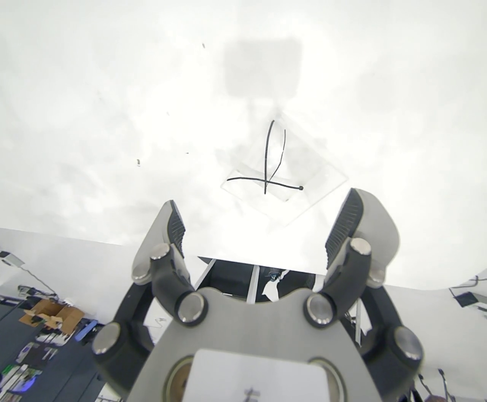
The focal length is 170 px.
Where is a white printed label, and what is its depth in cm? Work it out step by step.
Position in the image: (218, 376)
Opposite edges: (189, 375), (326, 375)
Size in the image = 326 - 189 = 137 px
Actual size ≈ 3.7 cm
Depth = focal length * actual size / size in the image = 170 * 3.7 / 137 = 4.6 cm
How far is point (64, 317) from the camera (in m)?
2.726
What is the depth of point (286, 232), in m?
0.273
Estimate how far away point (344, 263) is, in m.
0.071
